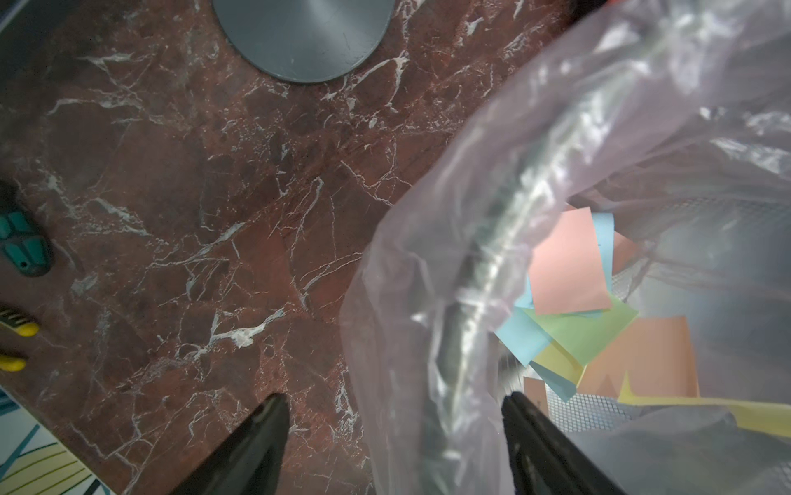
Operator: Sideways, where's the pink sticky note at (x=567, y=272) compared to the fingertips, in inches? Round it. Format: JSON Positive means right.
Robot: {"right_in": 5}
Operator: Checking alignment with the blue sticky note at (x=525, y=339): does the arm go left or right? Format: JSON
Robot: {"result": "right"}
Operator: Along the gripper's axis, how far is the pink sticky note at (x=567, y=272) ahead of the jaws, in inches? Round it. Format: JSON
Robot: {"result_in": 5}
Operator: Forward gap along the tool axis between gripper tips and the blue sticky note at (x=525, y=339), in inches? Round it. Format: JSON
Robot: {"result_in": 5}
